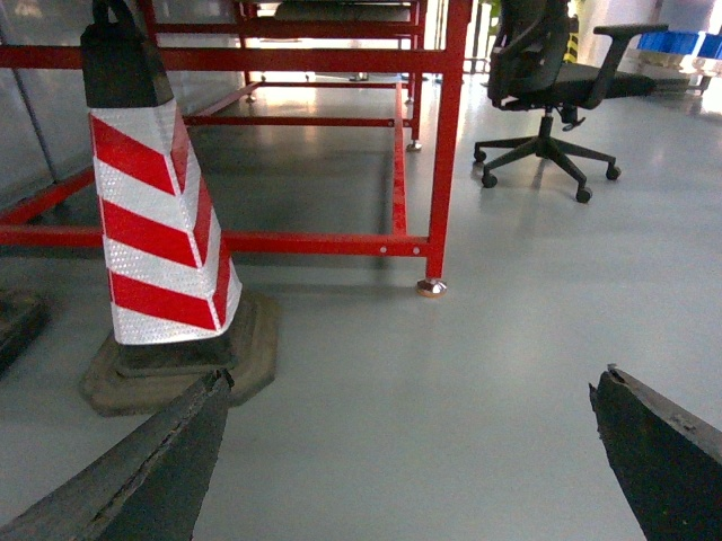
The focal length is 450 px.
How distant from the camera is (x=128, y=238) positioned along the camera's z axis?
766 mm

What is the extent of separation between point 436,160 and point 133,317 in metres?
0.688

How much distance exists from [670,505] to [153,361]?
92.4 centimetres

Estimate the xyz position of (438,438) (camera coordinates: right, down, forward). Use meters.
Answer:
(0.126, 0.282, 0.792)

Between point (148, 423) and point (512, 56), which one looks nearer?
point (148, 423)

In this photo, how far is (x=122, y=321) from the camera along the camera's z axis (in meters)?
0.826

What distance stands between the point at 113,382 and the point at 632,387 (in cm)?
95.4

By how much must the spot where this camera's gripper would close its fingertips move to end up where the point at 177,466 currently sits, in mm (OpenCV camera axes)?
(-43, 11, -20)

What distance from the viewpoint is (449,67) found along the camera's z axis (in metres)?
0.871

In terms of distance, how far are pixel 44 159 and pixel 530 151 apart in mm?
1835

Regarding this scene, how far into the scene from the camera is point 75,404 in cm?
85.4

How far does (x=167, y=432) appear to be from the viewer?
0.079 m

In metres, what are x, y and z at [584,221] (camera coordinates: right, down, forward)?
(0.768, -0.205, 1.579)

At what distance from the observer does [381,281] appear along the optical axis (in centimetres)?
122.8

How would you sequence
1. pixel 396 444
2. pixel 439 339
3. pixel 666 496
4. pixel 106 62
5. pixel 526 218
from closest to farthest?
pixel 666 496
pixel 106 62
pixel 396 444
pixel 439 339
pixel 526 218

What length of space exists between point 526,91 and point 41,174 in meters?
1.736

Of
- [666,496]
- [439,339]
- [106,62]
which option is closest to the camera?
[666,496]

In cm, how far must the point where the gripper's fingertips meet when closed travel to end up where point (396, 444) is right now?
73.2

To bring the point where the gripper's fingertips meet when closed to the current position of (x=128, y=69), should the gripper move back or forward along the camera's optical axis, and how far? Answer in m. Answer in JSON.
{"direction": "forward", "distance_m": 0.569}

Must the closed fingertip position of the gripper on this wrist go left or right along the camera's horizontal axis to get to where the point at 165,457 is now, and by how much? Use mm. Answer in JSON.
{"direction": "left", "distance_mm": 44}

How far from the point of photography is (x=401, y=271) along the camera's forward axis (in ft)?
4.188

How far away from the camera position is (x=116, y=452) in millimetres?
76

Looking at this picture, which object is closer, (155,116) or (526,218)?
(155,116)

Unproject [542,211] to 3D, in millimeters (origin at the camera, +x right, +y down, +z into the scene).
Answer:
(643, -251, 1648)

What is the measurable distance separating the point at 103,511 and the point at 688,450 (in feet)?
0.293

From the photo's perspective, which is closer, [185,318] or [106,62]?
[106,62]

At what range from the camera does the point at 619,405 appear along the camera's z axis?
0.087 metres
